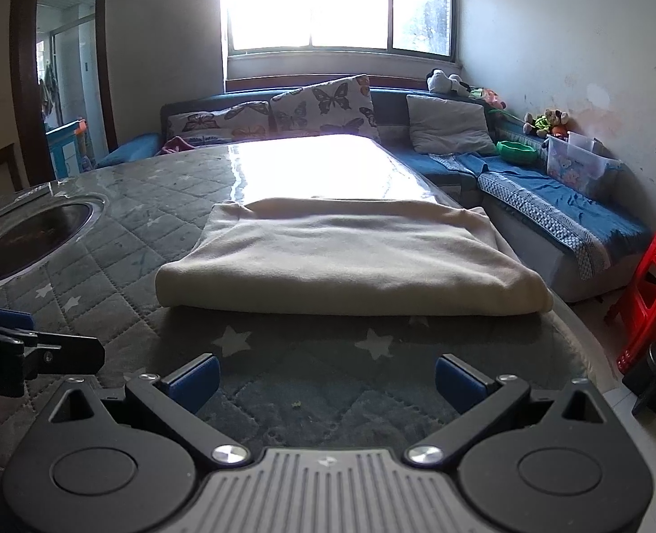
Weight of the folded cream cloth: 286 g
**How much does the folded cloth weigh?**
286 g

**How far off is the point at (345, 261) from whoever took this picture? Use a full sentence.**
The estimated depth of the point at (345, 261) from the camera is 23.3 centimetres.

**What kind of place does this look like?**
It looks like a living room in a home.

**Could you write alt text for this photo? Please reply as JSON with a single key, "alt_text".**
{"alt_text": "A folded cream cloth on a grey quilted cover with stars, seen past a black gripper, with a blue sofa and a window behind."}

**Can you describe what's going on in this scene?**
A black gripper with blue pads faces a folded cream cloth lying on a grey quilted cover patterned with stars. Behind it, a blue sofa with patterned cushions sits beneath a bright window. Soft toys and a plastic tub rest towards the right, near a pale wall.

